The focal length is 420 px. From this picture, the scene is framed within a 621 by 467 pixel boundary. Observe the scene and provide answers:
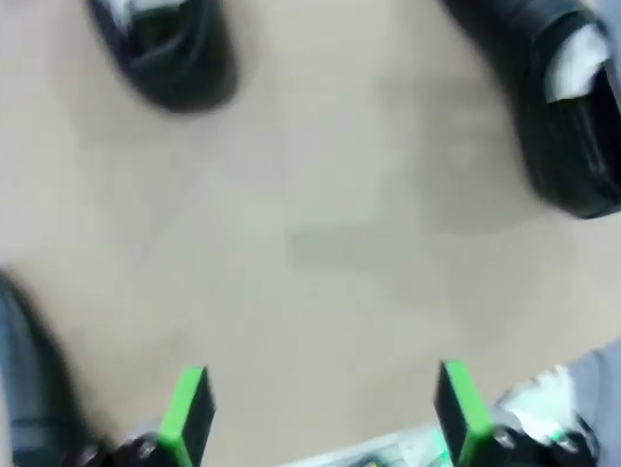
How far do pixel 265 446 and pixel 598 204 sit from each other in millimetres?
333

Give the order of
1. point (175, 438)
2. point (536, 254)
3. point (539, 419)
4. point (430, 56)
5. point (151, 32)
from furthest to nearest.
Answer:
point (539, 419)
point (536, 254)
point (430, 56)
point (151, 32)
point (175, 438)

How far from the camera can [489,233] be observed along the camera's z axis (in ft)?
0.998

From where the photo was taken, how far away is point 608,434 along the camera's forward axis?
126.2 centimetres

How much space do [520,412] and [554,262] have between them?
0.257 meters

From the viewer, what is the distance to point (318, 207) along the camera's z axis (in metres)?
0.308

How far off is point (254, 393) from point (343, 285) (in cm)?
12.3

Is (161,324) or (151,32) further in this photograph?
(161,324)

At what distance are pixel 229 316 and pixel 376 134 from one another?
179mm

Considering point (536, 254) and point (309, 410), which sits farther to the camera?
point (309, 410)

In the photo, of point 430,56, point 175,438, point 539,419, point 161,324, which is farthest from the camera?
point 539,419

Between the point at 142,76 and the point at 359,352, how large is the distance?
9.99 inches

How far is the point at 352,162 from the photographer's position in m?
0.301

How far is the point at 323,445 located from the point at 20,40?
18.36 inches

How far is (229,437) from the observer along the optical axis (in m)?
0.351

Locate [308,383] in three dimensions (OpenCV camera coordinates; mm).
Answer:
(-2, 124, 336)

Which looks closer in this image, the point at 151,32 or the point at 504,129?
the point at 151,32

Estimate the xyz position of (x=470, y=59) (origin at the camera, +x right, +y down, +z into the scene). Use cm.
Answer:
(11.8, -13.0, 28.0)

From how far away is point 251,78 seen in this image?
293mm

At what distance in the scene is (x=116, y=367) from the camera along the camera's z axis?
0.345 m

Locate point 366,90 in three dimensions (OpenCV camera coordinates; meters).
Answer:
(0.040, -0.103, 0.290)

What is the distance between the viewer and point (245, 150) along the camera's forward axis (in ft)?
0.996

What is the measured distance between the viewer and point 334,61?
28.8cm
